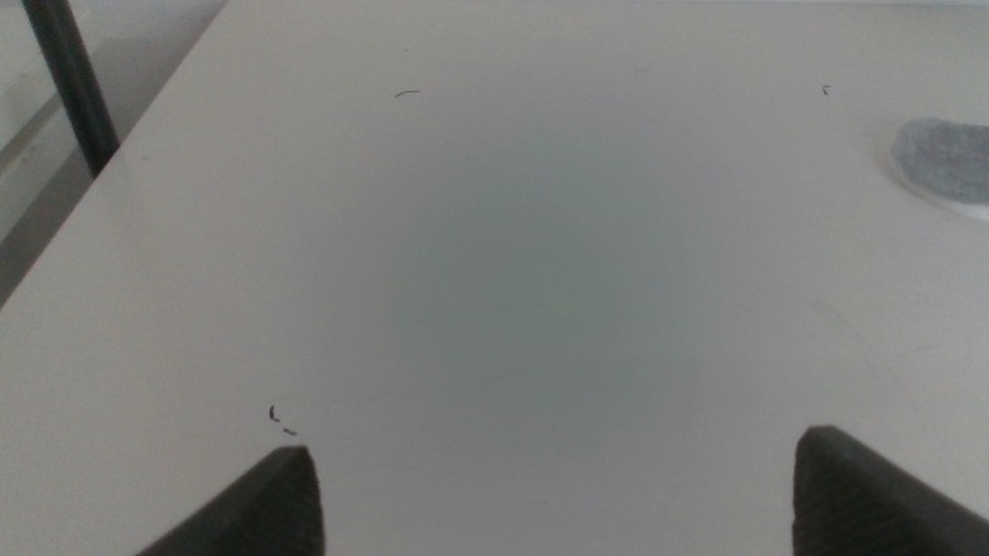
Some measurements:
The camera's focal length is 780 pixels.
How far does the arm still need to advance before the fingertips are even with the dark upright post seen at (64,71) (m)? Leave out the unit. 0.292
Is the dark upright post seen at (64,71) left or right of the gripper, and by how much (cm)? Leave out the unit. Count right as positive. -23.4
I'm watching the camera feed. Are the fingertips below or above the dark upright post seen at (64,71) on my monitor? below
